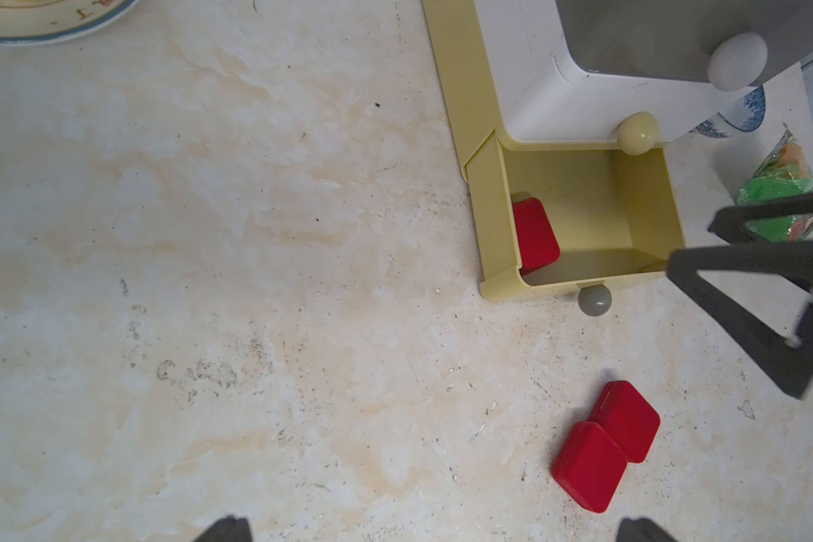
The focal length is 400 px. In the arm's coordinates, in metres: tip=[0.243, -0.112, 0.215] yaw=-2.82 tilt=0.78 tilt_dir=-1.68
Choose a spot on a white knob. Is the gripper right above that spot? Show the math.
White knob: pixel (737, 63)
Going straight down, the gripper lands at: (309, 442)
Error right in the picture ≈ 0.207 m
Error up in the picture ≈ 0.207 m
Picture right, in the arm's axes = (cos(yaw), sin(yaw)) = (cos(-2.82), sin(-2.82)) = (-0.949, -0.316)
Picture up, in the arm's axes = (-sin(yaw), cos(yaw)) = (0.316, -0.949)
Move = error right × picture right + error up × picture up = 0.207 × (-0.949, -0.316) + 0.207 × (0.316, -0.949) = (-0.131, -0.262) m
Goal = tip + move = (0.243, -0.112) + (-0.131, -0.262) = (0.112, -0.374) m
Distance to move = √((-0.131)² + (-0.262)²) = 0.293 m
Lined up (within 0.02 m)? 0.293 ≥ 0.02, so no
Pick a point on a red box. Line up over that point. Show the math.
Red box: pixel (623, 412)
Going straight down, the gripper lands at: (309, 442)
Error right in the picture ≈ 0.270 m
Error up in the picture ≈ 0.016 m
Picture right, in the arm's axes = (cos(yaw), sin(yaw)) = (cos(-2.82), sin(-2.82)) = (-0.949, -0.316)
Picture up, in the arm's axes = (-sin(yaw), cos(yaw)) = (0.316, -0.949)
Move = error right × picture right + error up × picture up = 0.270 × (-0.949, -0.316) + 0.016 × (0.316, -0.949) = (-0.251, -0.101) m
Goal = tip + move = (0.243, -0.112) + (-0.251, -0.101) = (-0.008, -0.213) m
Distance to move = √((-0.251)² + (-0.101)²) = 0.271 m
Lined up before the move (within 0.02 m)? 0.271 ≥ 0.02, so no
